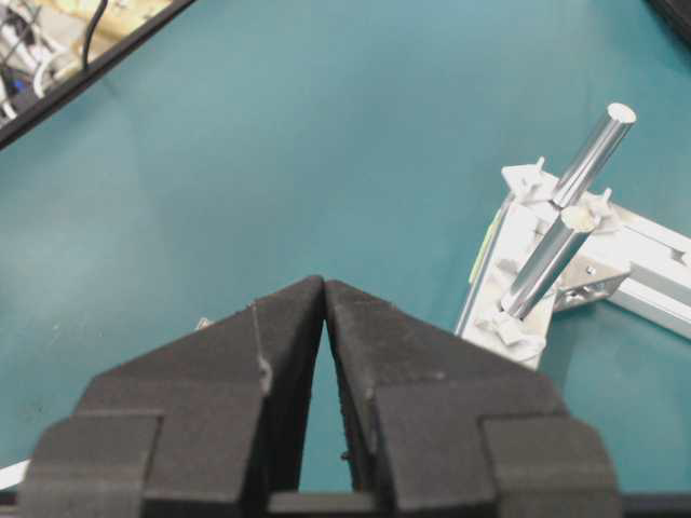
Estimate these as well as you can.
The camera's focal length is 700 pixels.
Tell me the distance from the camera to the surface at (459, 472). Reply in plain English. Around 71 mm.
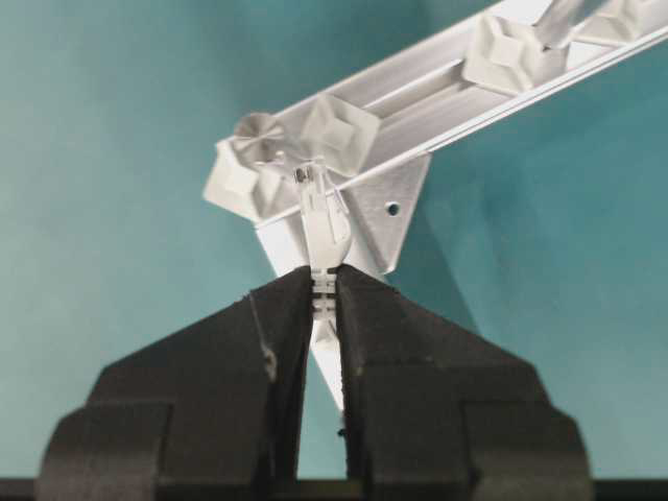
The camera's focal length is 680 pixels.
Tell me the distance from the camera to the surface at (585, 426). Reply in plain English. Around 228 mm.
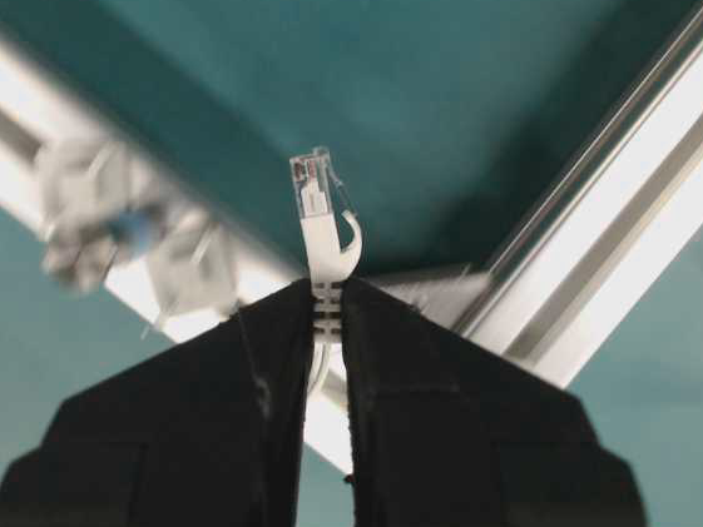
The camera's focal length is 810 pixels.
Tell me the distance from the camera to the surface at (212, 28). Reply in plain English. Around 228 mm.
